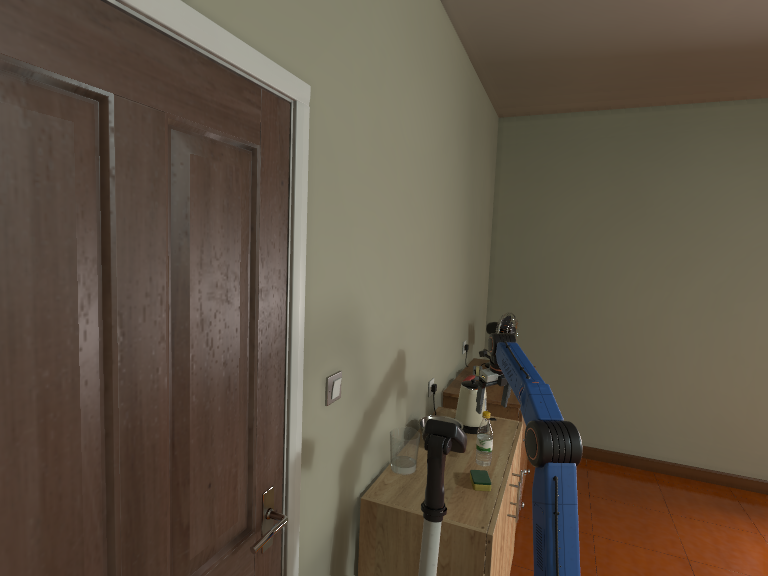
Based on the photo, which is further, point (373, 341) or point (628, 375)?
point (628, 375)

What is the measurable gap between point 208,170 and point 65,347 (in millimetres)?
383

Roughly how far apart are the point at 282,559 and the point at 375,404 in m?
0.615

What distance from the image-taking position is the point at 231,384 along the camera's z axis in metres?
0.913

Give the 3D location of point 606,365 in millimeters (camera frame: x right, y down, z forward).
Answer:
(1790, 623, 3533)

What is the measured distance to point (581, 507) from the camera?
2919mm

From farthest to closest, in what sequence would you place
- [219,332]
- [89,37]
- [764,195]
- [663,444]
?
[663,444], [764,195], [219,332], [89,37]

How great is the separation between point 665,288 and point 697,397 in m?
0.851

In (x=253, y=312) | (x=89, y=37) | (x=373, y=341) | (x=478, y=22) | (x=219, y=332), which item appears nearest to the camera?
(x=89, y=37)

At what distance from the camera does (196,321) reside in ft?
2.668

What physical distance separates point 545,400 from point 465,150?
6.065ft

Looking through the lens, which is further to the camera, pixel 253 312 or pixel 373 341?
pixel 373 341

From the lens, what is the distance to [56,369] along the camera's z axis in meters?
0.592

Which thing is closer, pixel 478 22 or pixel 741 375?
pixel 478 22

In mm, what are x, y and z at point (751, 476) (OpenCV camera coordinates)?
(2690, 1380, 3214)

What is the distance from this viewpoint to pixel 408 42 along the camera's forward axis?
168.0 cm

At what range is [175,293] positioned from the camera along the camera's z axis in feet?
2.534

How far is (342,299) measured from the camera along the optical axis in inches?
52.39

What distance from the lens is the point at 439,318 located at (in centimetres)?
239.9

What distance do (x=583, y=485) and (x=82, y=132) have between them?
3600 millimetres

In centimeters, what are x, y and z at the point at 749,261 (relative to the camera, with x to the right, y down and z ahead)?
(260.6, -18.9, 313.2)

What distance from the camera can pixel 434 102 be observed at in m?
2.037

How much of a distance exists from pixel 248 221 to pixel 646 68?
2786mm
